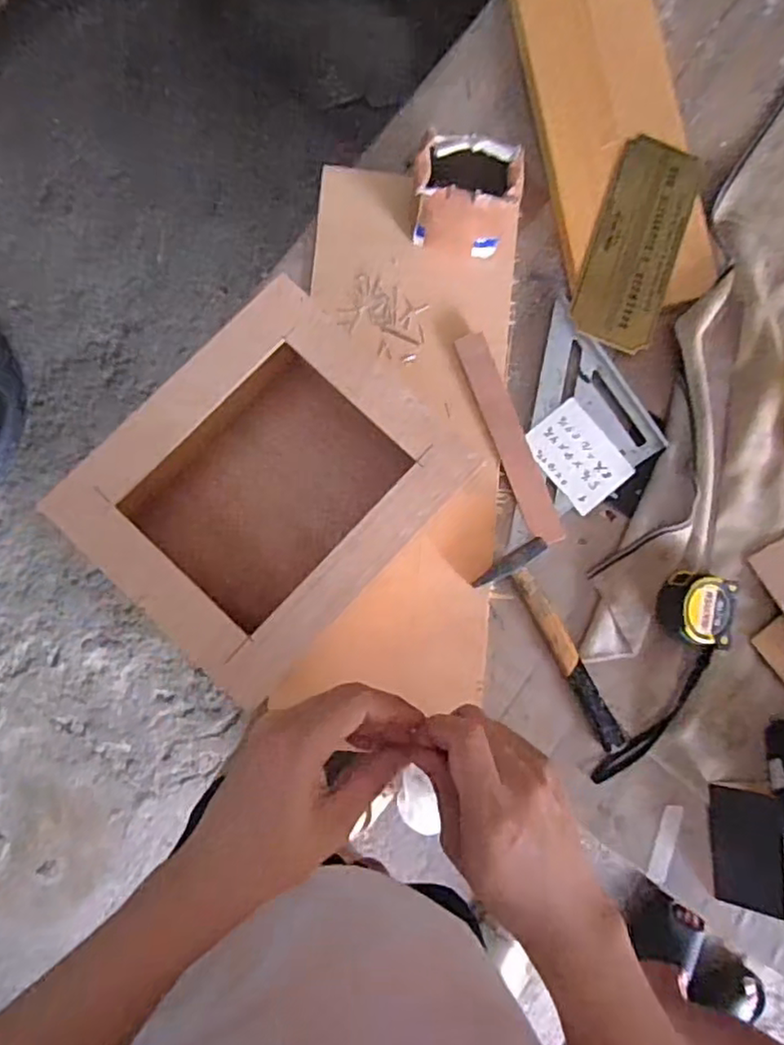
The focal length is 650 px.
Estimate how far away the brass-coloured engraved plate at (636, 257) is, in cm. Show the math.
Opposite edges: (669, 146), (603, 345)
True size across the line of sight ≈ 21.0 cm
Size in pixels = √((669 - 603)² + (345 - 146)²) = 210 px
Depth = focal length · true size / size in pixels = 650 · 21.0 / 210 = 65.0 cm
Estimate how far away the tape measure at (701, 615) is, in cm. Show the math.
Opposite edges: (655, 610), (736, 610)
True size across the line of sight ≈ 7.6 cm
Size in pixels = 736 - 655 = 81 px
Depth = focal length · true size / size in pixels = 650 · 7.6 / 81 = 61.0 cm
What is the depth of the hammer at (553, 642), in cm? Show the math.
Opposite edges: (491, 566), (626, 744)
True size across the line of sight ≈ 20.6 cm
Size in pixels = √((626 - 491)² + (744 - 566)²) = 223 px
Depth = focal length · true size / size in pixels = 650 · 20.6 / 223 = 60.0 cm
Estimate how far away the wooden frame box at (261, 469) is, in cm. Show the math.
Opposite edges: (162, 384), (479, 701)
True size across the line of sight ≈ 36.8 cm
Size in pixels = √((479 - 162)² + (701 - 384)²) = 448 px
Depth = focal length · true size / size in pixels = 650 · 36.8 / 448 = 53.4 cm
